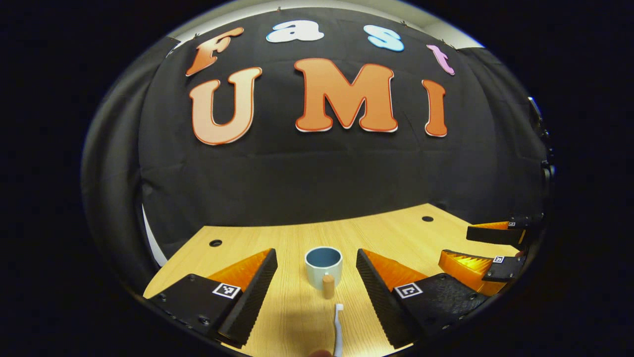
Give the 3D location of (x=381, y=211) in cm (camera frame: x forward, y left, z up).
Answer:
(61.2, -27.1, -14.2)

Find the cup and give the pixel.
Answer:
[323,267]

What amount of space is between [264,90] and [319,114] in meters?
0.22

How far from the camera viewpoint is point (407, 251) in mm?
374

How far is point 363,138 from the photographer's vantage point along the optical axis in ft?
1.70

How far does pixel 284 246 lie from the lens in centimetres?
46.7

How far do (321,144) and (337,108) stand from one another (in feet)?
0.49

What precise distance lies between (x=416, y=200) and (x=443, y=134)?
0.38 metres

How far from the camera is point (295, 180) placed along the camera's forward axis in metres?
0.54

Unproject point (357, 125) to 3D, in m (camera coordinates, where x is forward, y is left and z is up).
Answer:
(0.500, -0.143, 0.222)

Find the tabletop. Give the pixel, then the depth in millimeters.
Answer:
(386, 233), 483 millimeters

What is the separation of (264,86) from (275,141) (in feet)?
0.78

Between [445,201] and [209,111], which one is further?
[445,201]

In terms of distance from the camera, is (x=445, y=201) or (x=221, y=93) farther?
(x=445, y=201)

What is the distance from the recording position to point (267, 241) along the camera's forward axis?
0.49m

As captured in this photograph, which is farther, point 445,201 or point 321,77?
point 445,201

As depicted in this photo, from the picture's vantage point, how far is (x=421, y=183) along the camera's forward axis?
59.2 centimetres

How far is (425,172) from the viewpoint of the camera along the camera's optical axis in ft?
1.90

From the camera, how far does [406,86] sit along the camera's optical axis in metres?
0.46
